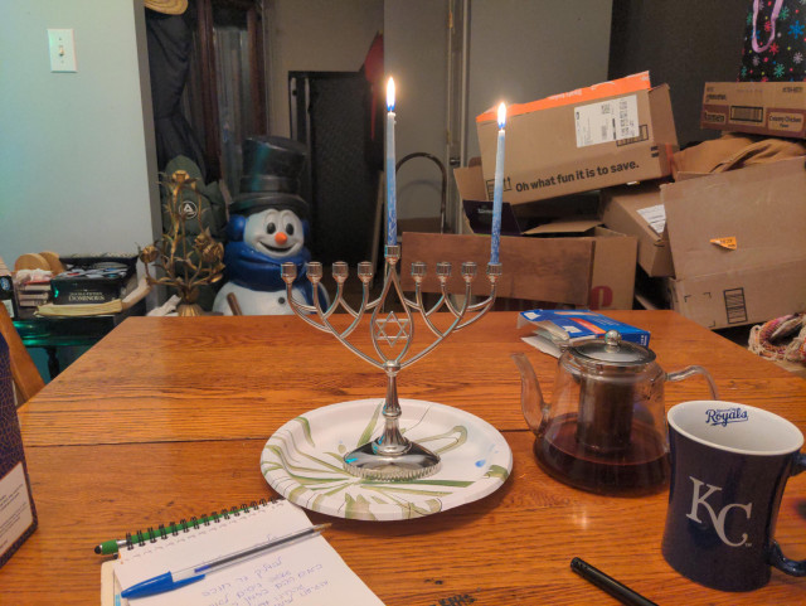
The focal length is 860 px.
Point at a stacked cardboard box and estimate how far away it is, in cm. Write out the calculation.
Pixel: (574, 170)
Edges: (514, 233), (655, 87)
Apparent size = sqrt((655 - 514)^2 + (233 - 87)^2) = 203 px
True size: about 43.9 cm
Distance from the camera = focal length * true size / apparent size = 860 * 43.9 / 203 = 186.0 cm
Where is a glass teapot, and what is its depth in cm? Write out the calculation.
Pixel: (603, 416)
Edges: (576, 343), (634, 491)
Apparent size = sqrt((634 - 576)^2 + (491 - 343)^2) = 159 px
True size: about 13.6 cm
Distance from the camera = focal length * true size / apparent size = 860 * 13.6 / 159 = 73.6 cm
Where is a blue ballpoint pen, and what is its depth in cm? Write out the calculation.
Pixel: (209, 567)
Edges: (121, 595), (328, 524)
Apparent size = sqrt((328 - 121)^2 + (595 - 524)^2) = 219 px
True size: about 15.2 cm
Distance from the camera = focal length * true size / apparent size = 860 * 15.2 / 219 = 59.7 cm
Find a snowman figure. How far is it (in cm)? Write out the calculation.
Pixel: (267, 232)
Edges: (261, 314), (273, 137)
Apparent size = sqrt((273 - 261)^2 + (314 - 137)^2) = 177 px
True size: about 50.7 cm
Distance from the camera = focal length * true size / apparent size = 860 * 50.7 / 177 = 246.3 cm
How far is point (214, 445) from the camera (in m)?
0.810
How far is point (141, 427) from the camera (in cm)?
84.7
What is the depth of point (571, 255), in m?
1.362
